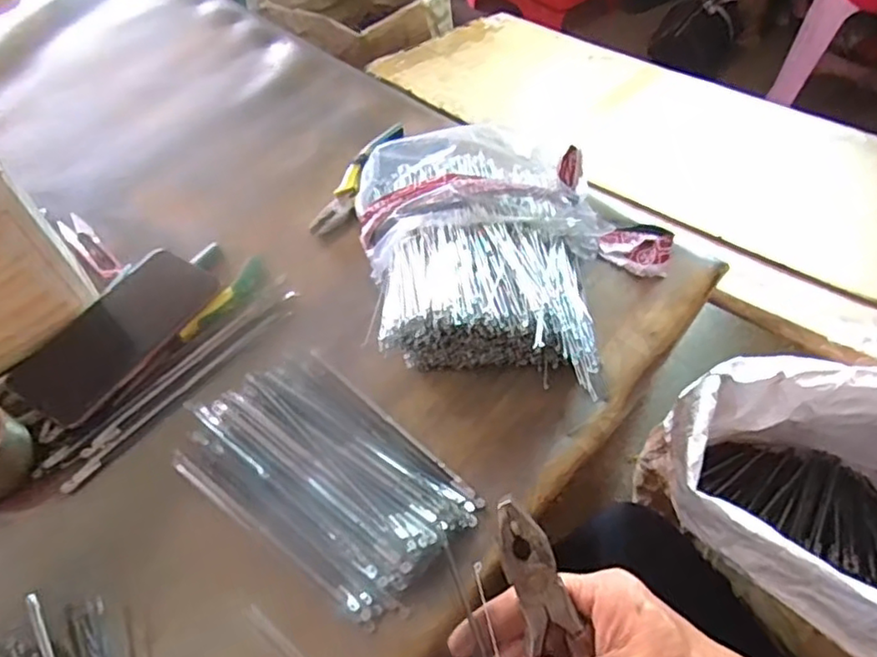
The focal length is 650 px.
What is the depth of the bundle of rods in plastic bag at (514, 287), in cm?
53.0
